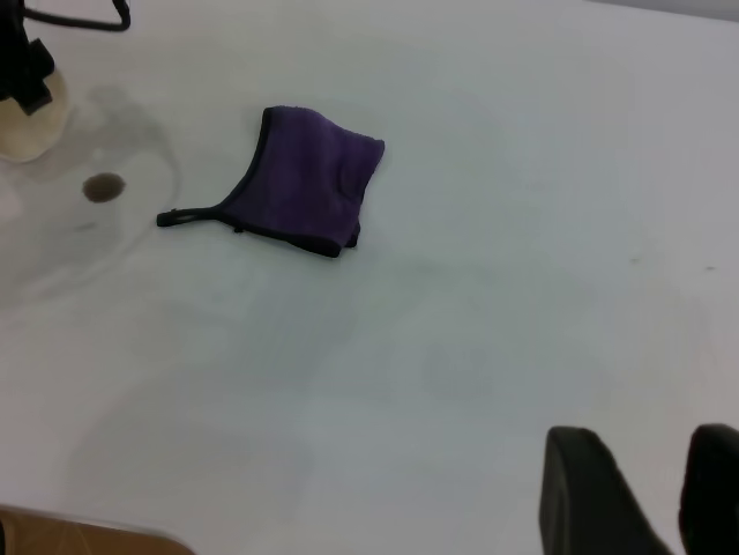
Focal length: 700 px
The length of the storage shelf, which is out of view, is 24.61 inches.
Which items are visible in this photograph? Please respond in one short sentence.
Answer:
A folded cloth with dark edging, a pale tabletop, a round cream-coloured object, a small brown spot, a black cable-like object and two dark gripper fingers are visible.
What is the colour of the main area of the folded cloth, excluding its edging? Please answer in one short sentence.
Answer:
The main area of the folded cloth is dark purple.
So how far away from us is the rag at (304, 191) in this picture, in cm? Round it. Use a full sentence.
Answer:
From the look of it, the rag at (304, 191) is 58 centimetres from the camera.
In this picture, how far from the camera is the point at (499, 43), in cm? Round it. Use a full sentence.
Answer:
The point at (499, 43) lies at roughly 69 centimetres from the camera.
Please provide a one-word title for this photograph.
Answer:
Cloth
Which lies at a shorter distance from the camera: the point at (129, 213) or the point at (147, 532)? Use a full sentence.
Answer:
Comparing the point at (129, 213) and the point at (147, 532), the smaller distance from the camera belongs to the point at (147, 532).
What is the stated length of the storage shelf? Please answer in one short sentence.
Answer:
The stated length of the storage shelf is 24.61 inches.
